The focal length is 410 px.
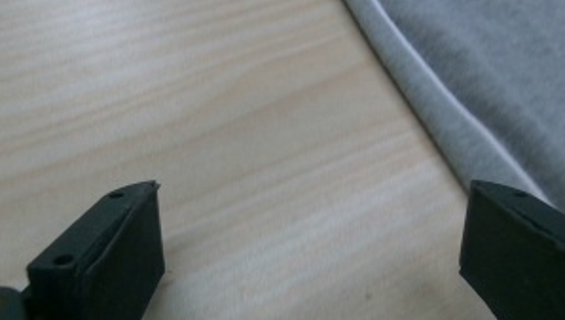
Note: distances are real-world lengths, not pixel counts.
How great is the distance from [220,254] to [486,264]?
64 mm

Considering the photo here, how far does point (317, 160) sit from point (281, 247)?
31mm

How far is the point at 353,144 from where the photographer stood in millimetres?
134

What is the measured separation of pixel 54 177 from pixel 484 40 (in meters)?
0.165

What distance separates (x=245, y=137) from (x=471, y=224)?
7.1 cm

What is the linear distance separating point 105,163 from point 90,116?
0.063 ft

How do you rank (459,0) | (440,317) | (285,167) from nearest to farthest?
(440,317) < (285,167) < (459,0)

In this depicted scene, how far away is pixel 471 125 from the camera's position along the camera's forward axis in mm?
142

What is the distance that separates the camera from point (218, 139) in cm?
13.1

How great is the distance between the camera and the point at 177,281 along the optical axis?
0.105m

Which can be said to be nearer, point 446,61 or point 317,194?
point 317,194

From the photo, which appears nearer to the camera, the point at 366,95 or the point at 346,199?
the point at 346,199

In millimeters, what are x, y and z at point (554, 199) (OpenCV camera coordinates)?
(86, 13, 129)

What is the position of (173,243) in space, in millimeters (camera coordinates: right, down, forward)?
(-30, 23, 111)

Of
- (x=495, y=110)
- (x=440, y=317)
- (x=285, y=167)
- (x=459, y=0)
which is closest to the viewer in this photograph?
(x=440, y=317)

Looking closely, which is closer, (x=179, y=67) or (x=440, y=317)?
(x=440, y=317)

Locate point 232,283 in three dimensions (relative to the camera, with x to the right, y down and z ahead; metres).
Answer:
(-0.013, 0.032, 0.106)

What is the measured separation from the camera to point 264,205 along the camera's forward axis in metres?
0.119

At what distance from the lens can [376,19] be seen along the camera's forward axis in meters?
0.169

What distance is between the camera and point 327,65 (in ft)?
0.501

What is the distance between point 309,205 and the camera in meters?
0.120

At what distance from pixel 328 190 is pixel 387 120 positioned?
0.036 metres

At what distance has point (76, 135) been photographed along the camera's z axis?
12.7 cm
